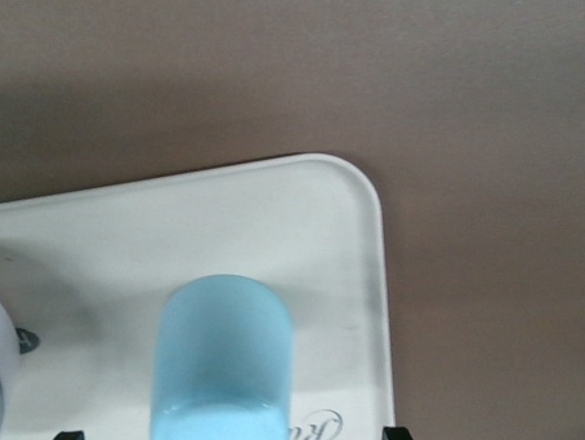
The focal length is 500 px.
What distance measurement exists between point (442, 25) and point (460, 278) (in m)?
0.131

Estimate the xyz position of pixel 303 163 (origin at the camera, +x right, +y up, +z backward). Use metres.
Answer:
(0.005, 0.027, -0.247)

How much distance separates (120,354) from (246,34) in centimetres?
17.9

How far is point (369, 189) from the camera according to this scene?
0.250 m

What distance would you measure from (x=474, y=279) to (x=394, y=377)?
7.4 centimetres

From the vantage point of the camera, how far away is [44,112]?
22.8 cm

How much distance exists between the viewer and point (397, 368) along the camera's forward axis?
0.962 ft

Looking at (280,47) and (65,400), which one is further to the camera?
(65,400)

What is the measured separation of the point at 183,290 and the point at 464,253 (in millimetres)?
152

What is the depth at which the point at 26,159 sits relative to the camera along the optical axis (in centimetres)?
23.3

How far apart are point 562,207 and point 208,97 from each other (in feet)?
0.635

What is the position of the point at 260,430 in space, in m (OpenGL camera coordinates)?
(-0.012, -0.080, -0.186)

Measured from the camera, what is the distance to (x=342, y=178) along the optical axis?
0.251 metres

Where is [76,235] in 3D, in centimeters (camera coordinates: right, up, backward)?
(-10.9, -0.8, -24.6)

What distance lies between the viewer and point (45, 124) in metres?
0.230

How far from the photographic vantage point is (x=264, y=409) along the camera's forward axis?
0.185 m

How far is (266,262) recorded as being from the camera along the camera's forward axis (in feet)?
0.857

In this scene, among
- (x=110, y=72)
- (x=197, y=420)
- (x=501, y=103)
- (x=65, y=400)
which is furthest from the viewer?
(x=65, y=400)

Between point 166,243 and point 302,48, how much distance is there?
115 mm

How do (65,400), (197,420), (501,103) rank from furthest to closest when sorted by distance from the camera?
1. (65,400)
2. (501,103)
3. (197,420)

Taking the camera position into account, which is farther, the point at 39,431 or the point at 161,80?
the point at 39,431

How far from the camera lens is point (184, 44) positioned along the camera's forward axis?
0.743ft

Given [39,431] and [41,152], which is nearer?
[41,152]
